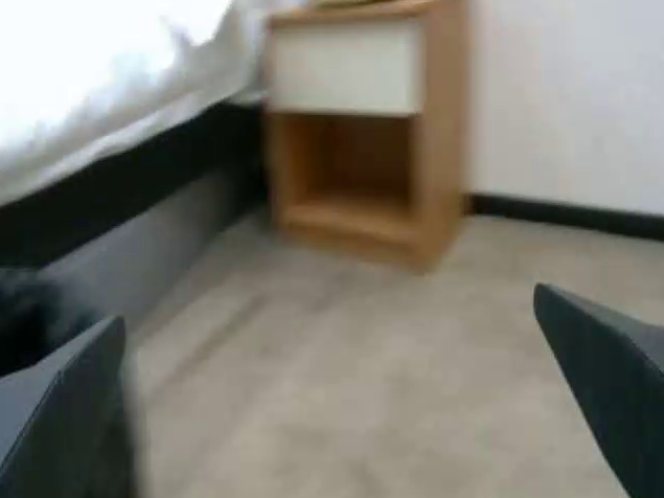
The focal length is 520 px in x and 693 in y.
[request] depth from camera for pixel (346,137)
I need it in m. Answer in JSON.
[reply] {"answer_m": 1.467}
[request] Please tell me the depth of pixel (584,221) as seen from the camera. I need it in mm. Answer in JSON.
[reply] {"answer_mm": 1271}
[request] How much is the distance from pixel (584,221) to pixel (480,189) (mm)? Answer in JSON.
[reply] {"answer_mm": 246}
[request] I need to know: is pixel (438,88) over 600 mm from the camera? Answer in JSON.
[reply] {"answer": true}
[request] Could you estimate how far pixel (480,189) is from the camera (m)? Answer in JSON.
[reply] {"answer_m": 1.378}
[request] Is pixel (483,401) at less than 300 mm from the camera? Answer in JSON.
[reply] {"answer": false}
